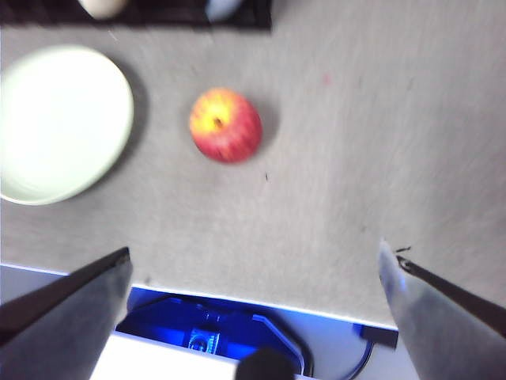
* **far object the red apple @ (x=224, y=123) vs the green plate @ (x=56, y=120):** The green plate.
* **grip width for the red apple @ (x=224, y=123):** 0.074 meters.
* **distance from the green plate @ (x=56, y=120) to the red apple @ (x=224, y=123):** 0.238 meters.
